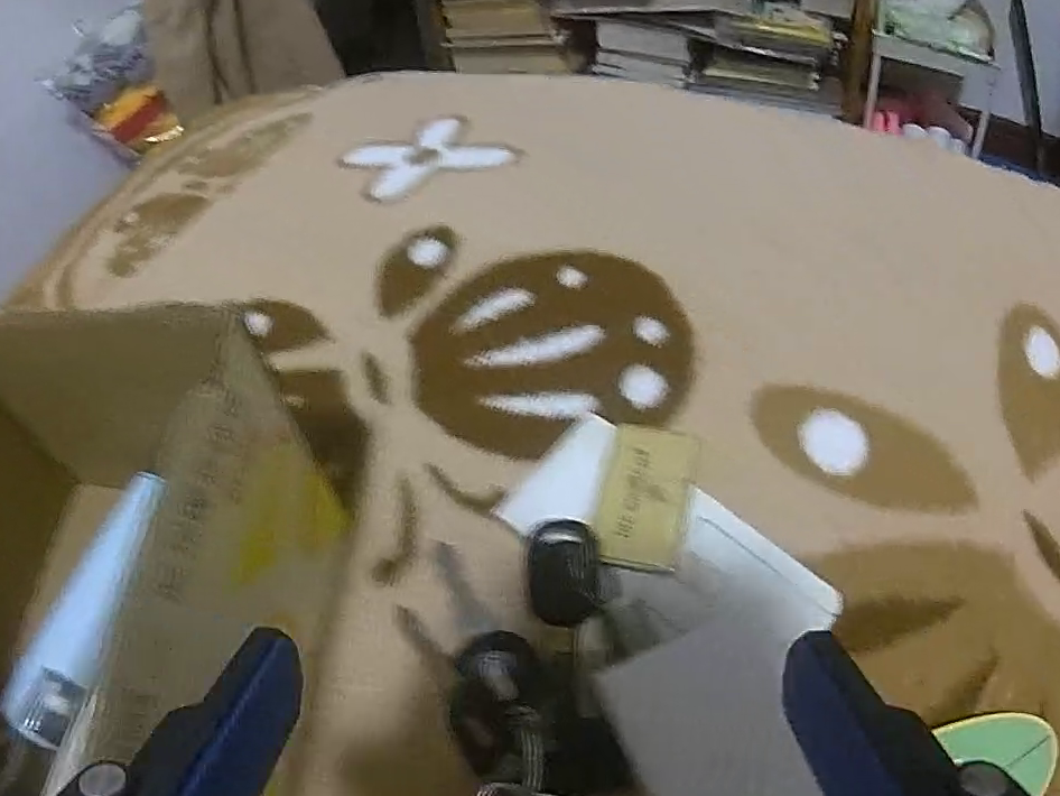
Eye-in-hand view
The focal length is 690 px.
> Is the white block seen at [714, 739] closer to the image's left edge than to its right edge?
no
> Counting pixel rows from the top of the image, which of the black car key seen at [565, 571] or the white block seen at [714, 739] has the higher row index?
the white block
